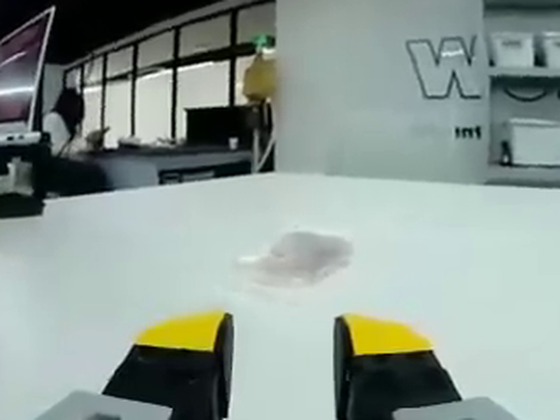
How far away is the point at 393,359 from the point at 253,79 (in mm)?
2704

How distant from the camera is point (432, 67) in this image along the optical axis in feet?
7.59

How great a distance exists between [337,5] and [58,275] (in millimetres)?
2786

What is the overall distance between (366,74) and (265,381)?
2.69 m

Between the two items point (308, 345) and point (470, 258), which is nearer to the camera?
point (308, 345)

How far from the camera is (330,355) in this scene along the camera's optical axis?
20.7 centimetres

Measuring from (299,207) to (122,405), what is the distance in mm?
598

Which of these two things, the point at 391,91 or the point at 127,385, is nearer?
the point at 127,385

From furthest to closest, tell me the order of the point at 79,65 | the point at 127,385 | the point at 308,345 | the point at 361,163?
the point at 79,65, the point at 361,163, the point at 308,345, the point at 127,385

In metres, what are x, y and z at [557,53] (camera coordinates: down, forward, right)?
(-0.808, 1.492, 1.610)

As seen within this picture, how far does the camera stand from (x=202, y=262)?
0.37 meters

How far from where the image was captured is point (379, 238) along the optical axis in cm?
44.9

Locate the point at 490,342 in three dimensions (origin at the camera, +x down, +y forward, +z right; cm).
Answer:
(9.1, 19.8, 13.5)

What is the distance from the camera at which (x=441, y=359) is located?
0.19 m

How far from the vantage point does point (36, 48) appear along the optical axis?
20.39 inches

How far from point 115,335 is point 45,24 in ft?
1.98

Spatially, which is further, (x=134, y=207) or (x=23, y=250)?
(x=134, y=207)

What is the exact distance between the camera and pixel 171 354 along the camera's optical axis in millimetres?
84

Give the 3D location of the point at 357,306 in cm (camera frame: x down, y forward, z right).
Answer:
(7.6, 27.1, 5.9)

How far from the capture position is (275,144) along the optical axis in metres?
2.90

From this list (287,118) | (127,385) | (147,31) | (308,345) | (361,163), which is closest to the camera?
(127,385)

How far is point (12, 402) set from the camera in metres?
0.13

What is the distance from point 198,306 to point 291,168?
2679 millimetres
